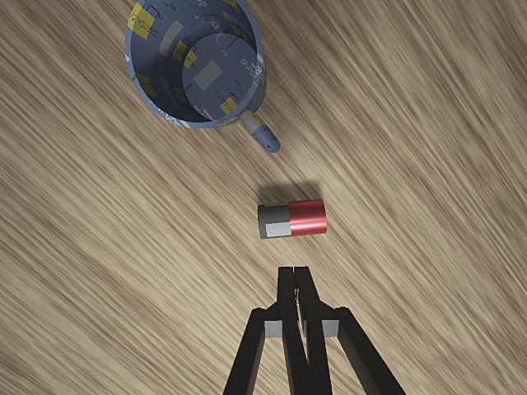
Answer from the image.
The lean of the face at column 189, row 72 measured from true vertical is 90°.
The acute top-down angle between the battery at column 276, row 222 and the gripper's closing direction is 5°.
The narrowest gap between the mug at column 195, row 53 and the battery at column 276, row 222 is 2.2 inches.
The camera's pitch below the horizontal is 74°.
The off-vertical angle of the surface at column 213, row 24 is 1°.
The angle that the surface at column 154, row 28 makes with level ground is 90°.
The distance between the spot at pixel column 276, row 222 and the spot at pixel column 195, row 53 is 6.3 inches.
